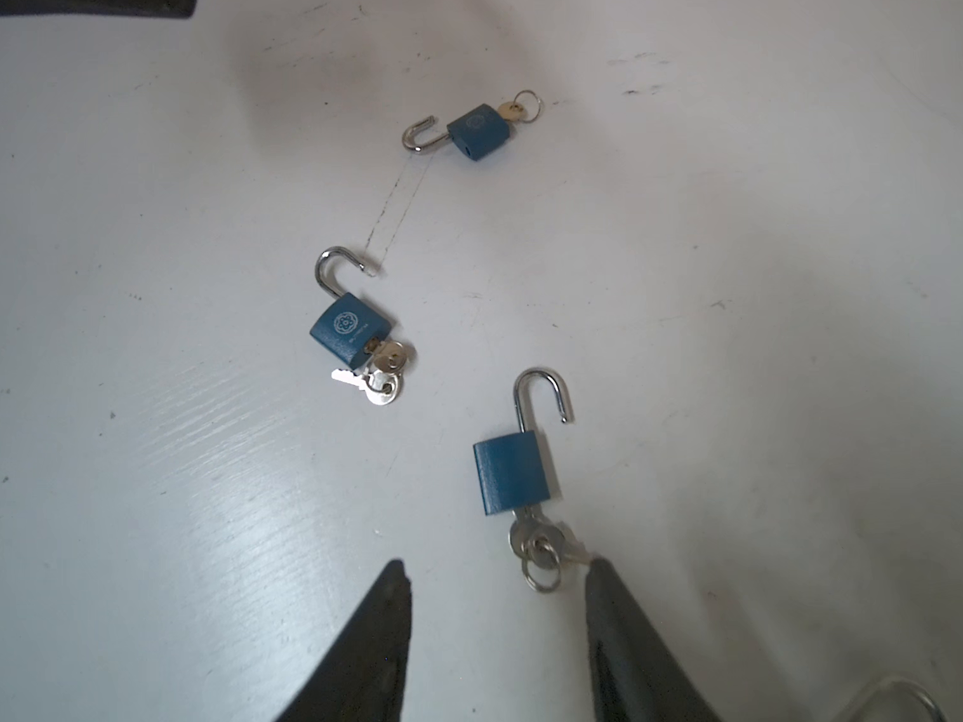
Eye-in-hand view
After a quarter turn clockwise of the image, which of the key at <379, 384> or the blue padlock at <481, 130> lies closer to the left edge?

the key

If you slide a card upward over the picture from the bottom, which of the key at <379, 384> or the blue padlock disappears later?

the blue padlock

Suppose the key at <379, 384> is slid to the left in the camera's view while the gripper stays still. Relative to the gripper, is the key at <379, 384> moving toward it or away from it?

away from it

